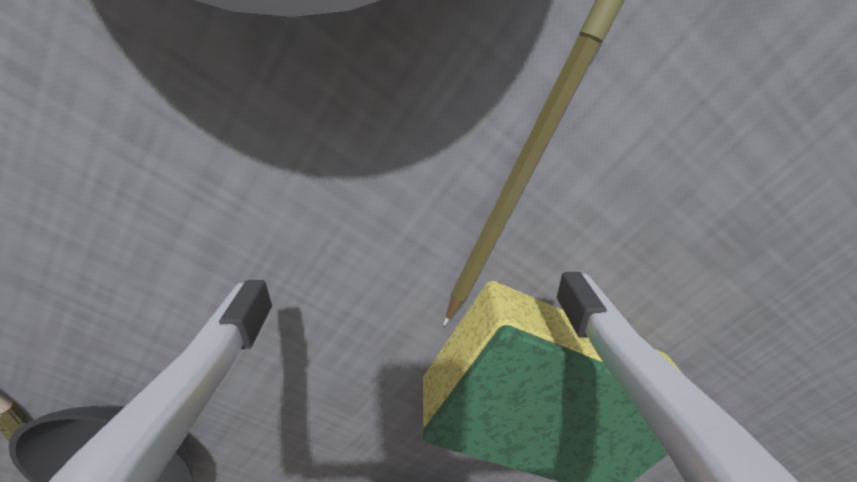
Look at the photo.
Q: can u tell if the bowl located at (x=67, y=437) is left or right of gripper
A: Left.
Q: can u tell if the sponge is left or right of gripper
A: Right.
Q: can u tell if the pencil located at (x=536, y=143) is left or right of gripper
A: Right.
